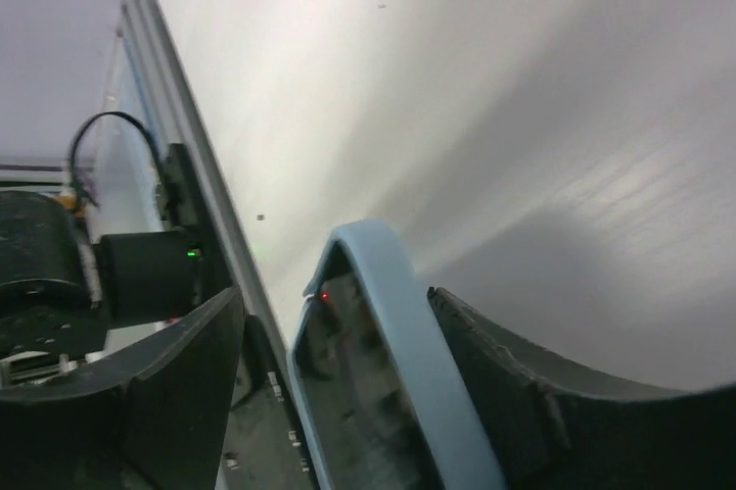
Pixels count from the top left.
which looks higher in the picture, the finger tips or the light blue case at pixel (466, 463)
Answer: The finger tips are higher in the picture.
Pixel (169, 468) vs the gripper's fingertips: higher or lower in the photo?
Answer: In the photo, pixel (169, 468) appears lower than the gripper's fingertips.
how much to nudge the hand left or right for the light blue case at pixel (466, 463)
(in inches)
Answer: Approximately 1.0 in to the right.
